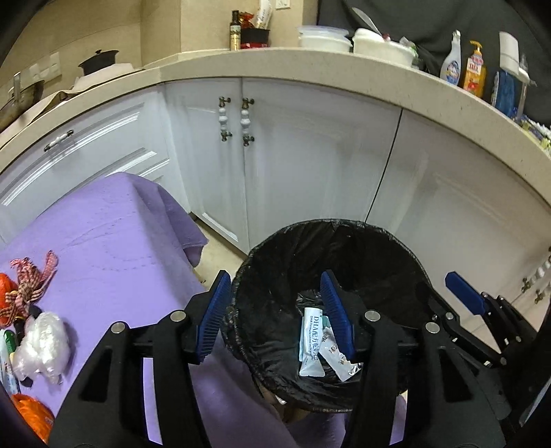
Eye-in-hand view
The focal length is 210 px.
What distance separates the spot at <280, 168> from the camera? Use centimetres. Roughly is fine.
48 centimetres
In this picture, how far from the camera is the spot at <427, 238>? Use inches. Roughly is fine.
13 inches
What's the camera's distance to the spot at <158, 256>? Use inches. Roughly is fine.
7 inches
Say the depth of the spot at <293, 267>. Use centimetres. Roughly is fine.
35 centimetres
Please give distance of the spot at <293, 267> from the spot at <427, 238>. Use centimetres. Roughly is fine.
26 centimetres
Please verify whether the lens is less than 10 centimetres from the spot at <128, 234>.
no
